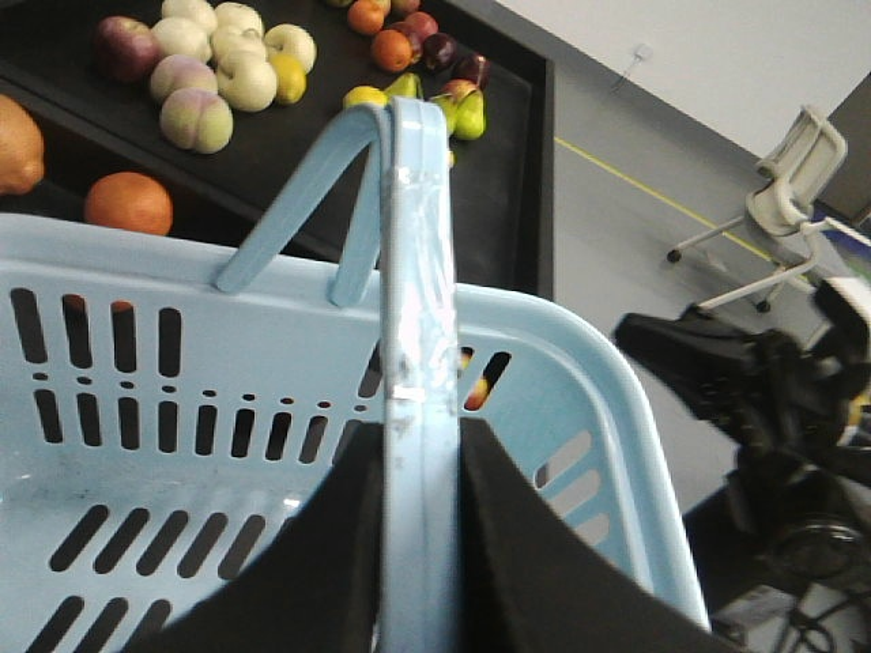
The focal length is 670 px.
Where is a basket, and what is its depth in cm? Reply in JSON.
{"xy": [188, 381], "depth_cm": 27.9}
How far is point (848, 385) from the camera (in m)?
0.407
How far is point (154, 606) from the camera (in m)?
0.295
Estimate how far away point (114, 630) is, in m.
0.285
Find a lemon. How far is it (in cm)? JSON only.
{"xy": [289, 68], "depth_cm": 97.6}
